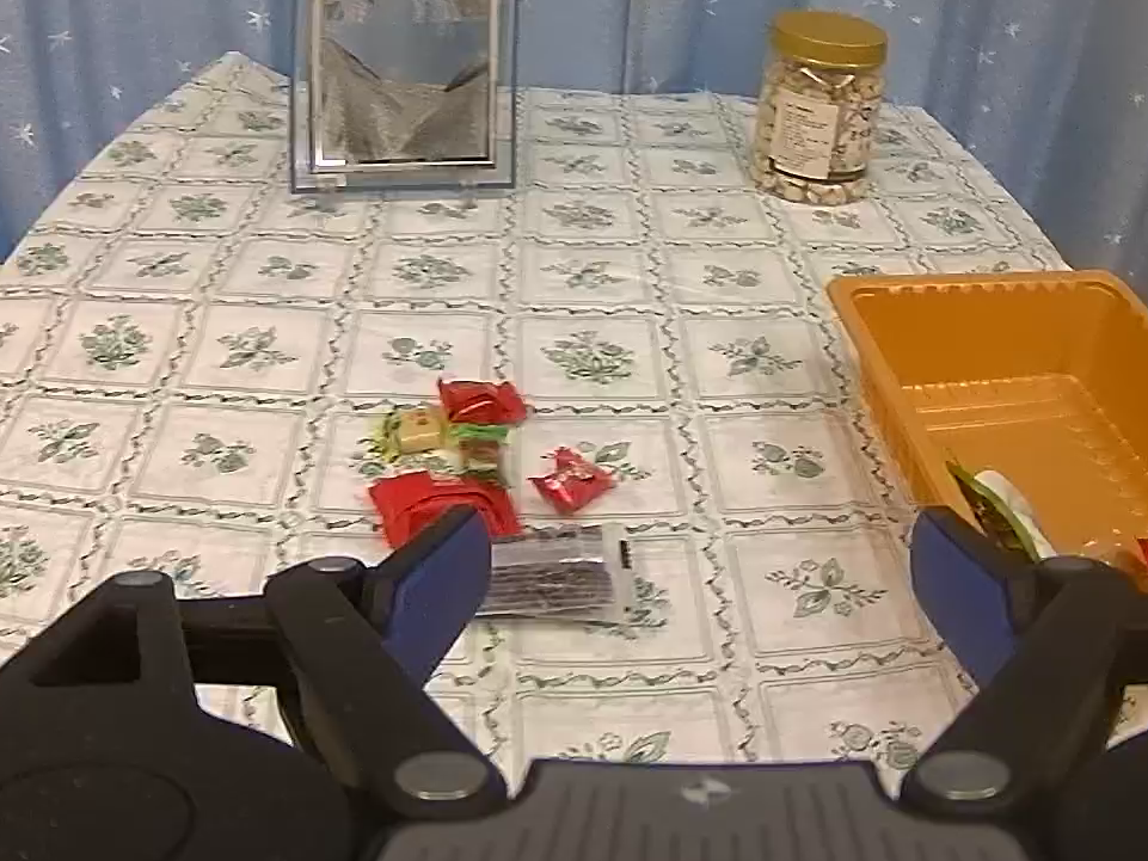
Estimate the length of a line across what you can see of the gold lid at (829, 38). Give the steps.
True size ≈ 9.2 cm
Opposite edges: (770, 32), (886, 44)
Size in the image = √((886 - 770)² + (44 - 32)²) = 117 px
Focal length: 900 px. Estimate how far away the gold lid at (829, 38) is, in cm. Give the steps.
Depth = focal length × true size / size in the image = 900 × 9.2 / 117 = 70.8 cm
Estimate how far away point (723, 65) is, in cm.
95.4
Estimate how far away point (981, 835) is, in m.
0.053
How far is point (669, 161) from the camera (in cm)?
75.6
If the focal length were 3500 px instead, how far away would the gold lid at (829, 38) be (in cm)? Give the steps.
Depth = focal length × true size / size in the image = 3500 × 9.2 / 117 = 275.2 cm
